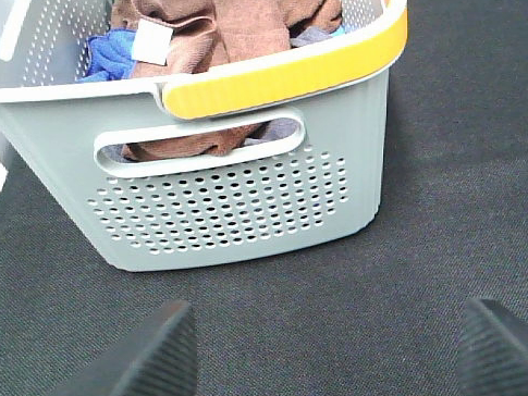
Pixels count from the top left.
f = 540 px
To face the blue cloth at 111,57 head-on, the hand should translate 0.184 m left and 0.018 m up.
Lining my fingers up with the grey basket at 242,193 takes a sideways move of 0.053 m left.
